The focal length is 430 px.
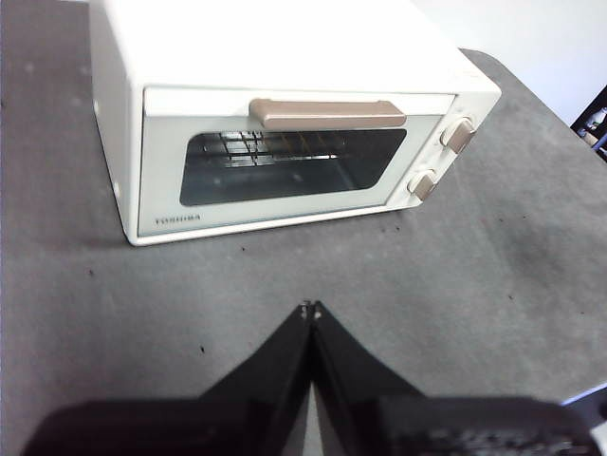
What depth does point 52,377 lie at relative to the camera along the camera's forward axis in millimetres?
326

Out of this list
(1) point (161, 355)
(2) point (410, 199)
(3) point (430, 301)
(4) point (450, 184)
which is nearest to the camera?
(1) point (161, 355)

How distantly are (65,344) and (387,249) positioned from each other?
348 millimetres

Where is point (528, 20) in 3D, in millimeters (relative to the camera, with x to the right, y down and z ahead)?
(523, -499, 1037)

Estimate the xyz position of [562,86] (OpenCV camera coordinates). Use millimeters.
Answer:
(760, -427, 1305)

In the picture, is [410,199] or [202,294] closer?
[202,294]

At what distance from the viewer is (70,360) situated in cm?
33.8

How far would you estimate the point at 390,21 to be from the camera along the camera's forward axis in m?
0.450

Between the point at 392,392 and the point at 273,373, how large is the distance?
0.078 ft

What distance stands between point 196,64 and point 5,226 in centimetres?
24.5

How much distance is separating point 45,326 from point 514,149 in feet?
2.529

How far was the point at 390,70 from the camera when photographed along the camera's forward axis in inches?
14.96

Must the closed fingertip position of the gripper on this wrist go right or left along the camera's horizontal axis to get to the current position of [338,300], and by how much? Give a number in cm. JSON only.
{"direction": "right", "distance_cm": 2.8}

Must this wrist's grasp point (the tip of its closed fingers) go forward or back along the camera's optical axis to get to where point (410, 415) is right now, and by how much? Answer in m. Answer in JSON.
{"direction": "back", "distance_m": 0.069}

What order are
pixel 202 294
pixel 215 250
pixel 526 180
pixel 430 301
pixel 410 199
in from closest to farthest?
pixel 202 294 < pixel 215 250 < pixel 430 301 < pixel 410 199 < pixel 526 180

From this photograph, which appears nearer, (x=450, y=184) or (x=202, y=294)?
(x=202, y=294)

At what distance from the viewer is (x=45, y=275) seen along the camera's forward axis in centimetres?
37.4

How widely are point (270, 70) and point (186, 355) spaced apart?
24.3 centimetres

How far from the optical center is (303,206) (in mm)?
464

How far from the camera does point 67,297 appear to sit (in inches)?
14.46

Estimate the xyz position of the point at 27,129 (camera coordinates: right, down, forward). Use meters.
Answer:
(-0.307, -0.107, 0.468)

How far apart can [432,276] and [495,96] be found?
0.699ft

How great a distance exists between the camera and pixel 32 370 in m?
0.324

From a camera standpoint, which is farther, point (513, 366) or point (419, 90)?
point (513, 366)

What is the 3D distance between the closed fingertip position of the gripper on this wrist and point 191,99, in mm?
223

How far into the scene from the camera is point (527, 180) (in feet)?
2.424

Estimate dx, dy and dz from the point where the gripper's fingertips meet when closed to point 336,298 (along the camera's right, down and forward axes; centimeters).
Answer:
(2.6, 4.5, 33.3)
